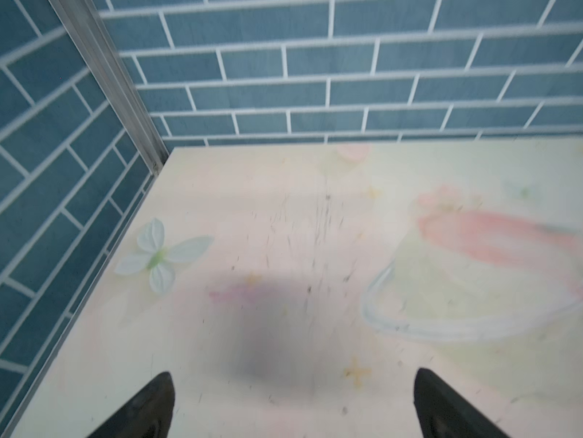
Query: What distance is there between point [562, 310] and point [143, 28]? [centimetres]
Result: 57.1
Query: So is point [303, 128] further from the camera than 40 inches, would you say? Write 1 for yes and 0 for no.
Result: 0
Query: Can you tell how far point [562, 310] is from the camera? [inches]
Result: 8.9
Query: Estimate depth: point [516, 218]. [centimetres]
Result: 30.1
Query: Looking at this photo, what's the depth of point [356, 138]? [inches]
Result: 17.0
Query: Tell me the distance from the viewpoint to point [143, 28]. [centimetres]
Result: 35.1
